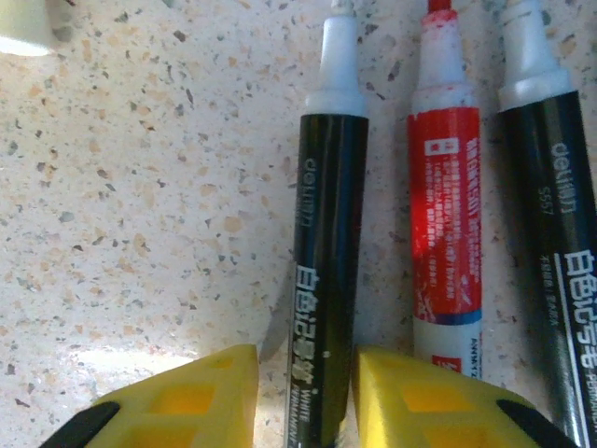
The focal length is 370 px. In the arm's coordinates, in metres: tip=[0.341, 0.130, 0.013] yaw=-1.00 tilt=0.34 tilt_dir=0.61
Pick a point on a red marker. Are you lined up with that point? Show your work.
Red marker: at (444, 119)
Going straight down, the gripper lands at: (305, 363)
Error right in the picture ~ 0.029 m
Error up in the picture ~ 0.058 m
Picture right, in the arm's axes = (cos(yaw), sin(yaw)) = (cos(-1.00), sin(-1.00)) = (0.540, -0.841)
Picture up, in the arm's axes = (-sin(yaw), cos(yaw)) = (0.841, 0.540)
Move = error right * picture right + error up * picture up = 0.029 * (0.540, -0.841) + 0.058 * (0.841, 0.540) = (0.064, 0.007) m
New position = tip + move = (0.341, 0.130) + (0.064, 0.007) = (0.405, 0.137) m
Length of the move = sqrt(0.064**2 + 0.007**2) = 0.064 m
Lined up (within 0.02 m)? 0.064 >= 0.02, so no
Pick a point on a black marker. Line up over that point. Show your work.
Black marker: at (334, 123)
Going straight down, the gripper lands at: (305, 363)
Error right in the picture ~ 0.007 m
Error up in the picture ~ 0.056 m
Picture right, in the arm's axes = (cos(yaw), sin(yaw)) = (cos(-1.00), sin(-1.00)) = (0.540, -0.841)
Picture up, in the arm's axes = (-sin(yaw), cos(yaw)) = (0.841, 0.540)
Move = error right * picture right + error up * picture up = 0.007 * (0.540, -0.841) + 0.056 * (0.841, 0.540) = (0.051, 0.024) m
New position = tip + move = (0.341, 0.130) + (0.051, 0.024) = (0.392, 0.154) m
Length of the move = sqrt(0.051**2 + 0.024**2) = 0.056 m
Already lined up (within 0.02 m)? 0.056 >= 0.02, so no
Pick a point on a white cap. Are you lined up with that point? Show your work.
White cap: at (25, 32)
Going straight down, the gripper lands at: (305, 363)
Error right in the picture ~ -0.065 m
Error up in the picture ~ 0.081 m
Picture right, in the arm's axes = (cos(yaw), sin(yaw)) = (cos(-1.00), sin(-1.00)) = (0.540, -0.841)
Picture up, in the arm's axes = (-sin(yaw), cos(yaw)) = (0.841, 0.540)
Move = error right * picture right + error up * picture up = -0.065 * (0.540, -0.841) + 0.081 * (0.841, 0.540) = (0.033, 0.098) m
New position = tip + move = (0.341, 0.130) + (0.033, 0.098) = (0.374, 0.228) m
Length of the move = sqrt(0.033**2 + 0.098**2) = 0.103 m
Lined up (within 0.02 m)? 0.103 >= 0.02, so no
